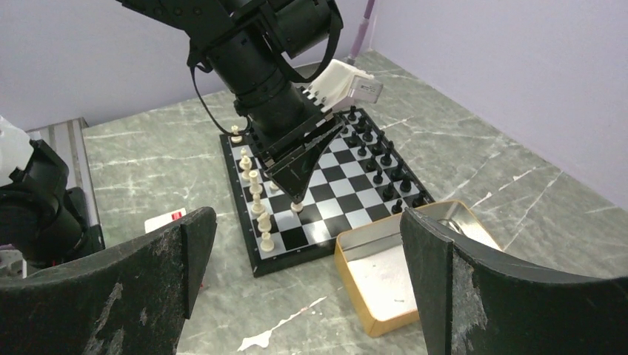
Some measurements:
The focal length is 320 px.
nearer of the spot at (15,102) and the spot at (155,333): the spot at (155,333)
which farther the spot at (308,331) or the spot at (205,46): the spot at (308,331)
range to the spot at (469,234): 0.44 metres
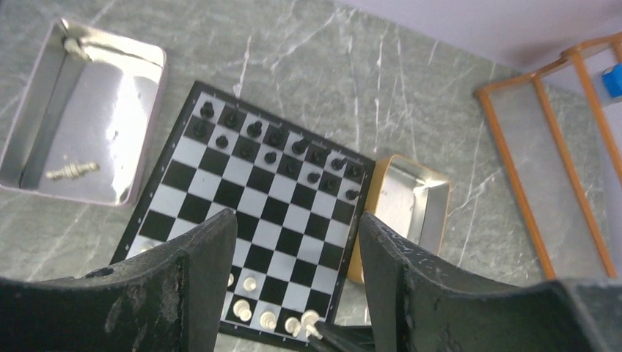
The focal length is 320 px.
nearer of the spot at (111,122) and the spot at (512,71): the spot at (111,122)
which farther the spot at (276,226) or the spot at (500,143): the spot at (500,143)
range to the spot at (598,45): 0.50 metres
